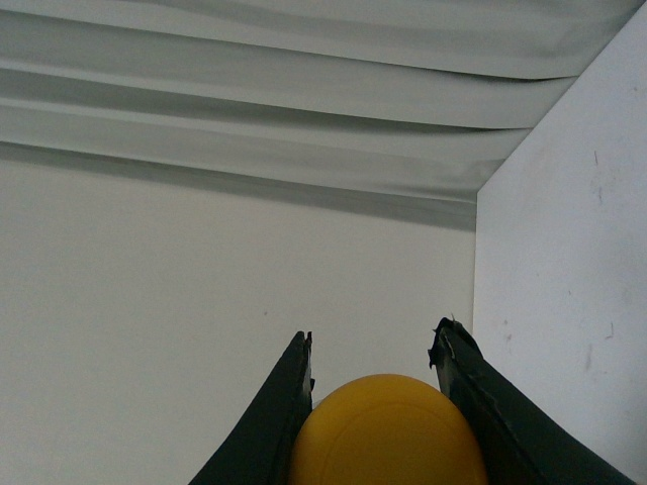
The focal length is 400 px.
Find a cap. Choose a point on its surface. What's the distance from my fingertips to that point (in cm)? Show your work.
Where the fingertips would meet: at (355, 337), depth: about 10.0 cm
Cap: at (389, 430), depth: about 6.9 cm
Ahead = object depth - fingertip depth = 6.9 - 10.0 = -3.1 cm
Right of the fingertips: about 0.3 cm
Down from the fingertips: about 0.9 cm
Distance = sqrt(ahead^2 + right^2 + down^2) = sqrt((-3.1)^2 + 0.3^2 + 0.9^2) = 3.2 cm
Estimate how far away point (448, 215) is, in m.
0.863
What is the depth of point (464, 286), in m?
0.817
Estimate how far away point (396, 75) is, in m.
0.525
